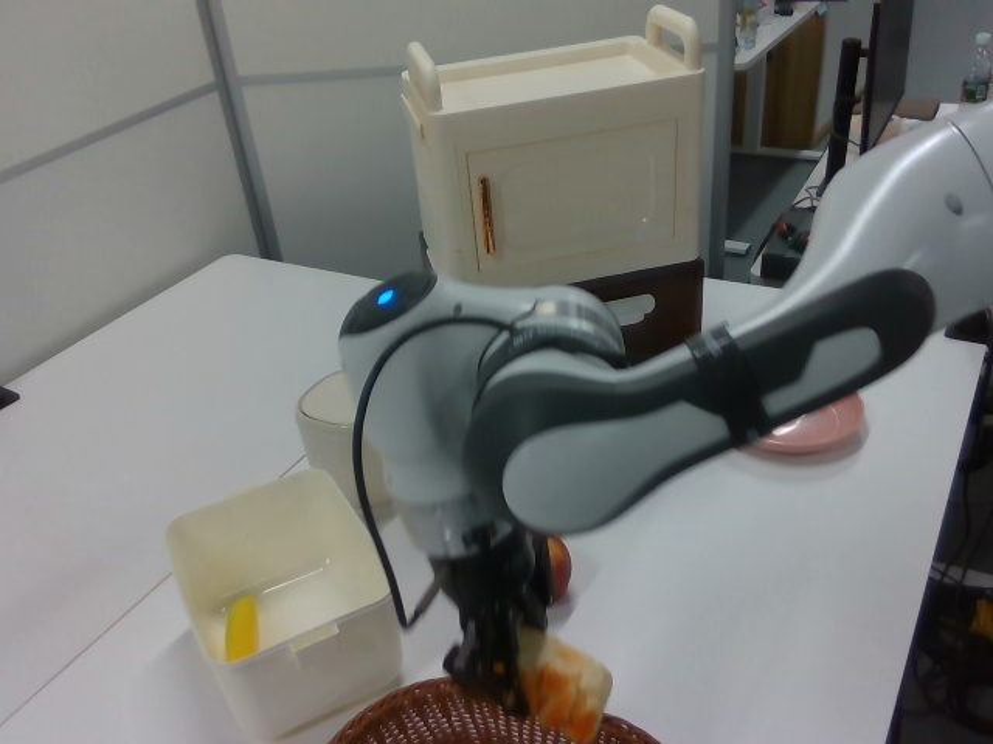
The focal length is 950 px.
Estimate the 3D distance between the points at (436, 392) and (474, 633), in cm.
20.2
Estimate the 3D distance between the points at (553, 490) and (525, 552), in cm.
18.5
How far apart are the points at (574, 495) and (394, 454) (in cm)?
14.9
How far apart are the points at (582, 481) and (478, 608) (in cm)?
21.3
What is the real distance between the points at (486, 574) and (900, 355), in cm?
30.6
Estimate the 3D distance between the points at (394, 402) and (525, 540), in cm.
16.2
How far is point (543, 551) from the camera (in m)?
0.75
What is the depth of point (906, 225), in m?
0.49
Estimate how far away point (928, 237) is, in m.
0.49
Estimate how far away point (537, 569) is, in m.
0.75
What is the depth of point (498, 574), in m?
0.66
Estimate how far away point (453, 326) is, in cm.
57.1
